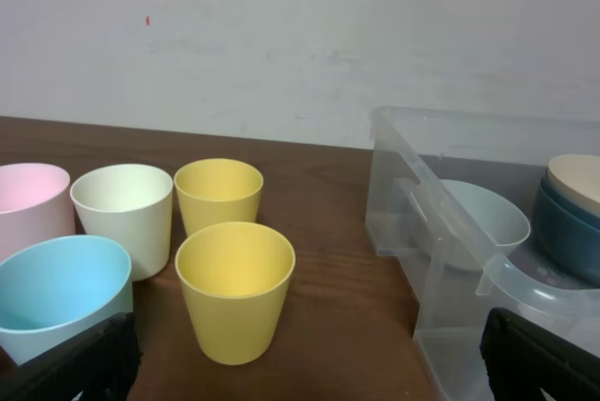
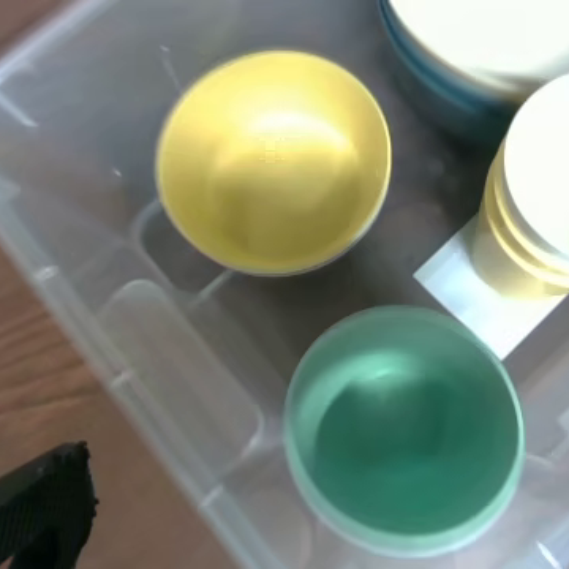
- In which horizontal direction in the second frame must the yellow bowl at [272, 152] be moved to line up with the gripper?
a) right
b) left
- a) right
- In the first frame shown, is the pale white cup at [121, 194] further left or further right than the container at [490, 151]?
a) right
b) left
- b) left
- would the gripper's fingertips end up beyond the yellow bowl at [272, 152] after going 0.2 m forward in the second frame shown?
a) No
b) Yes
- a) No
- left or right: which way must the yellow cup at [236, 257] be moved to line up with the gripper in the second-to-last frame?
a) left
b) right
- b) right
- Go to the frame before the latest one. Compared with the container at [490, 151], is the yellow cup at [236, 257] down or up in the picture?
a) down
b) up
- a) down
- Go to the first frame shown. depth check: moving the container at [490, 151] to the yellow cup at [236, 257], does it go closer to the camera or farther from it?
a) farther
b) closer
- b) closer
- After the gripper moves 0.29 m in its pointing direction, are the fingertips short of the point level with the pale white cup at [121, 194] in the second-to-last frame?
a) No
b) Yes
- a) No
